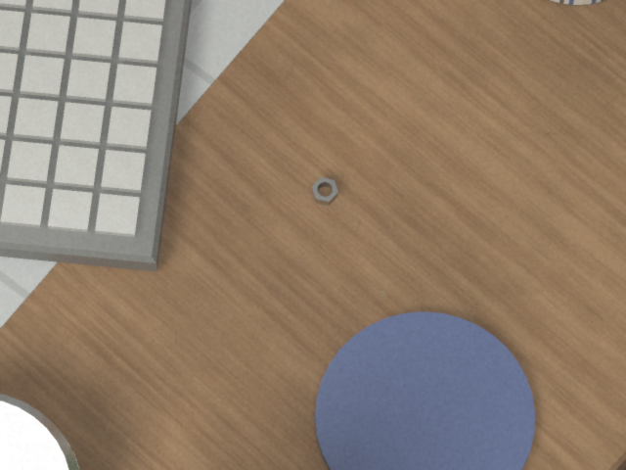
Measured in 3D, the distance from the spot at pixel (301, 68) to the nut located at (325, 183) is 2.1 in.
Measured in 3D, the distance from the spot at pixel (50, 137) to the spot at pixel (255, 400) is 5.3 in.
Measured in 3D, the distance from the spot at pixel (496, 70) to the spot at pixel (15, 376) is 9.3 in.
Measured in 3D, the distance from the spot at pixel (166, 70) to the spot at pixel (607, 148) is 7.2 in.
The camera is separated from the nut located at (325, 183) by 45.1 in.
